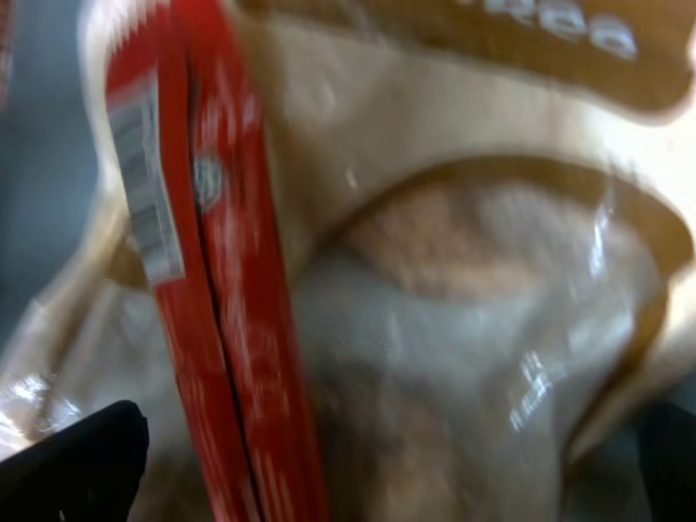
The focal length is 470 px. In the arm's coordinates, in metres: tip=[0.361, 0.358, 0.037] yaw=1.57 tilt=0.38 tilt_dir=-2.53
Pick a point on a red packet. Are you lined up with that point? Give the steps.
Red packet: pixel (181, 100)
Going straight down, the gripper lands at: (384, 429)
Error right in the picture ~ -0.029 m
Error up in the picture ~ 0.062 m
Picture right, in the arm's axes = (cos(yaw), sin(yaw)) = (cos(1.57), sin(1.57)) = (0.001, 1.000)
Picture up, in the arm's axes = (-sin(yaw), cos(yaw)) = (-1.000, 0.001)
Move = error right * picture right + error up * picture up = -0.029 * (0.001, 1.000) + 0.062 * (-1.000, 0.001) = (-0.062, -0.029) m
Target = tip + move = (0.361, 0.358) + (-0.062, -0.029) = (0.299, 0.329) m
Length of the move = sqrt((-0.062)**2 + (-0.029)**2) = 0.068 m
Lined up (within 0.02 m)? 0.068 >= 0.02, so no
